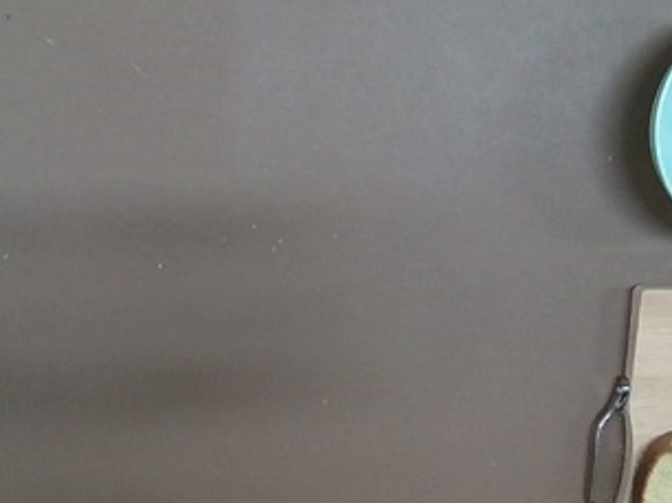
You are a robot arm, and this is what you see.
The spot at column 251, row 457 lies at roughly 557mm from the camera.
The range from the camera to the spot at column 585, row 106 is 522mm.
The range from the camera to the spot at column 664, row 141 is 497mm.
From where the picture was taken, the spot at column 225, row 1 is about 517mm away.
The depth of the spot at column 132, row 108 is 527mm.
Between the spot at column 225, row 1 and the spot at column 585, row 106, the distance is 224mm.
